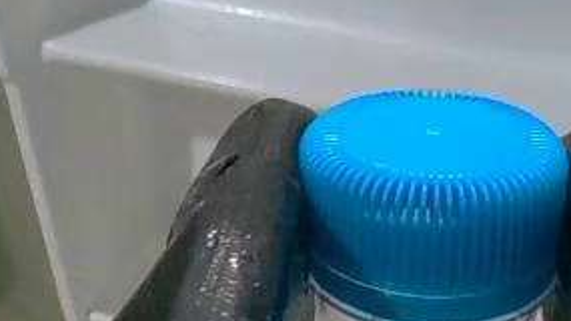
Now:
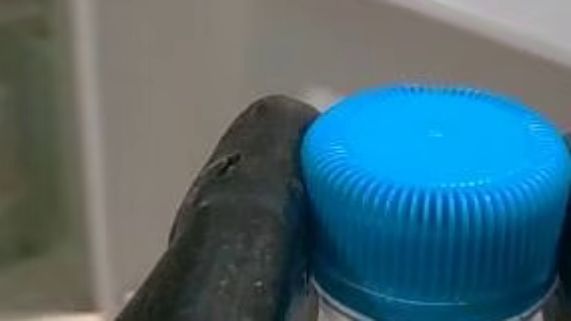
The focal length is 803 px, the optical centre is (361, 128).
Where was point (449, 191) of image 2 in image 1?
moved
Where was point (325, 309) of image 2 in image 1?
moved
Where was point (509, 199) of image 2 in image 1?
moved
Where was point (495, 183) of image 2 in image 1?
moved
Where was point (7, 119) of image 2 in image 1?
out of view
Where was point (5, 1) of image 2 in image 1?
out of view
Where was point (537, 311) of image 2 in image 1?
on the gripper
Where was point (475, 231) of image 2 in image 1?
moved
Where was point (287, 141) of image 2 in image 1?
on the gripper
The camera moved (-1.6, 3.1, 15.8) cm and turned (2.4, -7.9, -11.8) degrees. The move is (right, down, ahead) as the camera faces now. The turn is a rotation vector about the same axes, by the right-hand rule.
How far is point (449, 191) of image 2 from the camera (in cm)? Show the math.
In image 1: it moved, so can't triangulate
Depth ≈ 7.5 cm
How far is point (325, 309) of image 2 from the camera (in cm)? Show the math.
In image 1: it moved, so can't triangulate
Depth ≈ 8.3 cm
